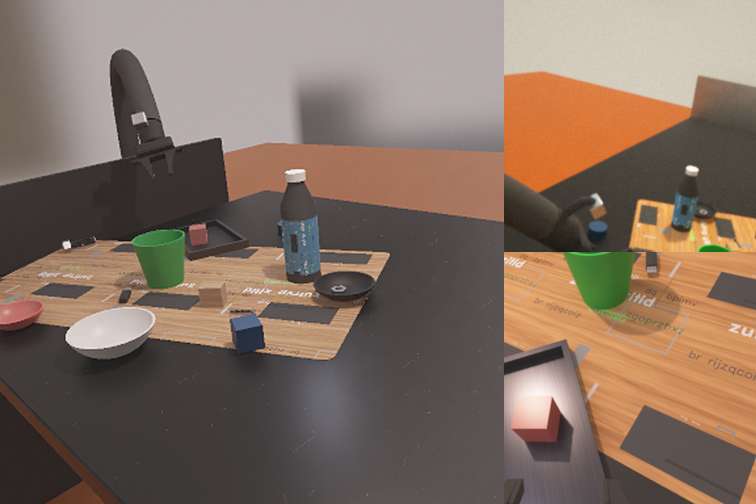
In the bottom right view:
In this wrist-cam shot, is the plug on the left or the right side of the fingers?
right

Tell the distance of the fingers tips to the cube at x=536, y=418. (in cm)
13.2

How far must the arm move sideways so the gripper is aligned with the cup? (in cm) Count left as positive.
-2.4

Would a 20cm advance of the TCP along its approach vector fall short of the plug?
yes

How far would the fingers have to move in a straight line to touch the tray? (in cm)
14.7

